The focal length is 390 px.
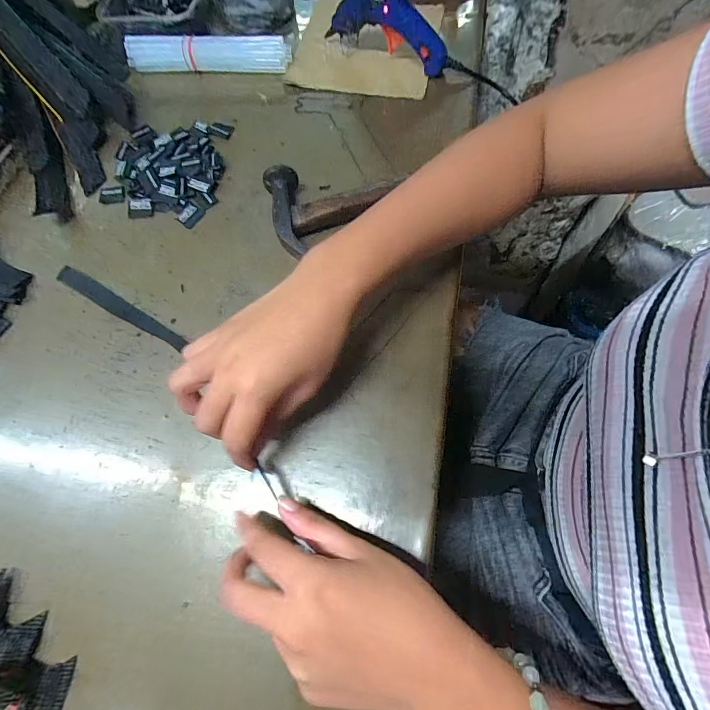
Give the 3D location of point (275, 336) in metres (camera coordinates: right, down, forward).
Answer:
(-0.046, -0.011, 0.229)

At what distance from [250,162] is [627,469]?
41.4 centimetres

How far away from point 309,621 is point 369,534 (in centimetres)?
9.1

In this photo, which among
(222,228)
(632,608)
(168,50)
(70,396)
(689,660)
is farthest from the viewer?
(168,50)

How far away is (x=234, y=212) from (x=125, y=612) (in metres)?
0.340

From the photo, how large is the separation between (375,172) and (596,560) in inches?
14.20

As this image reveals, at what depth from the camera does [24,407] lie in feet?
1.059

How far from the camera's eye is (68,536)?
0.285 m

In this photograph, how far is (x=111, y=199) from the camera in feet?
1.316

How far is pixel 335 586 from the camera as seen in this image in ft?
0.638

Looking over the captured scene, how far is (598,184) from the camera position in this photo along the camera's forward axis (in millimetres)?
269

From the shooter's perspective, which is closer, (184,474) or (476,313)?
(184,474)

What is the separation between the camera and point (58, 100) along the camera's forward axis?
1.388 feet

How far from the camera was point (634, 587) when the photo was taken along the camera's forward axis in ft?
0.599

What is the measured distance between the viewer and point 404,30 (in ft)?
1.338

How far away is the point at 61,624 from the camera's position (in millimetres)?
265

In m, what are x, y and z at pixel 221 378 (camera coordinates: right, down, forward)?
(-0.079, 0.014, 0.231)

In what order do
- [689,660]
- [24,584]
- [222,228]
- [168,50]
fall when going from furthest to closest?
[168,50]
[222,228]
[24,584]
[689,660]

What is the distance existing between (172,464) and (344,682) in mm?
190

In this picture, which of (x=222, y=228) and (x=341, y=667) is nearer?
(x=341, y=667)

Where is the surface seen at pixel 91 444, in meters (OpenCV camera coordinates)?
(-0.207, 0.071, 0.309)

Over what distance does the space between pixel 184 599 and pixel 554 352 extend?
0.422 m
